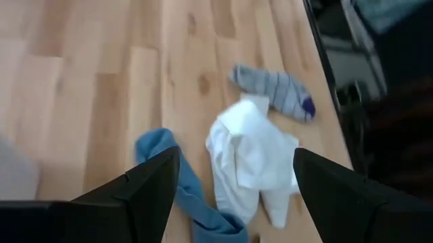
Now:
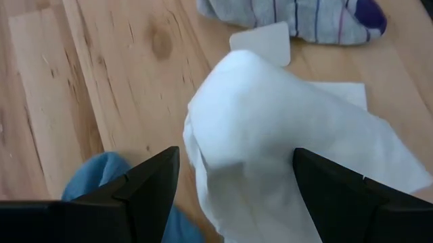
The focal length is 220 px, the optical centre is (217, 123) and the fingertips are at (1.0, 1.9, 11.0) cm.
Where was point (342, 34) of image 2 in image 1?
[294, 112]
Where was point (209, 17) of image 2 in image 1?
[233, 82]
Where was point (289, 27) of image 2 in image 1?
[269, 100]
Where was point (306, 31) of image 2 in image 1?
[277, 104]
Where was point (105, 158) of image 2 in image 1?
[164, 130]
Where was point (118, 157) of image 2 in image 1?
[170, 133]
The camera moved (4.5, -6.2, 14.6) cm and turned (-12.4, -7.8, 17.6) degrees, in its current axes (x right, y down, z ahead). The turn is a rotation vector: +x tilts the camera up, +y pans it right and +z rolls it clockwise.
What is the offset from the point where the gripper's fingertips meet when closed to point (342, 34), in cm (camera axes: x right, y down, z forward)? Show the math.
Match in image 1: (294, 112)
Lens distortion: small
Corrected for the turn = (294, 112) rotated by (12.4, 7.8, -17.6) degrees = (318, 31)
Parallax in x = 318 - 342 = -24 px
Pixels from centre = 318 - 217 = 101 px
Depth = (focal length * move right - pixels from centre * move ahead) / parallax = (220 * 4.5 - 101 * 14.6) / (-24) = (990 - 1474.6) / (-24) = -484.6 / (-24) = 20.2 cm
Right of the camera ~ 11.6 cm
Down from the camera ~ -8.3 cm
From the fingertips = (right, down, depth) - fingertips = (11.6, -8.3, 20.2) - (1.0, 1.9, 11.0) = (10.6, -10.2, 9.2) cm
If I closed now, would that point be between the fingertips? no
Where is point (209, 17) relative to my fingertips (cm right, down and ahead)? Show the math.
Match in image 1: (233, 82)
Lens distortion: small
Corrected for the turn = (233, 82) rotated by (12.4, 7.8, -17.6) degrees = (243, 21)
Parallax in x = 243 - 209 = 34 px
Pixels from centre = 243 - 217 = 26 px
Depth = (focal length * move right - pixels from centre * move ahead) / parallax = (220 * 4.5 - 26 * 14.6) / 34 = (990 - 379.6) / 34 = 610.4 / 34 = 18.0 cm
Right of the camera = (x - centre x) * depth / focal length = (209 - 217) * 18.0 / 220 = -0.7 cm
Down from the camera = (y - centre y) * depth / focal length = (17 - 123) * 18.0 / 220 = -8.7 cm
From the fingertips = (right, down, depth) - fingertips = (-0.7, -8.7, 18.0) - (1.0, 1.9, 11.0) = (-1.7, -10.6, 7.0) cm
If I closed now, would that point be between the fingertips? no
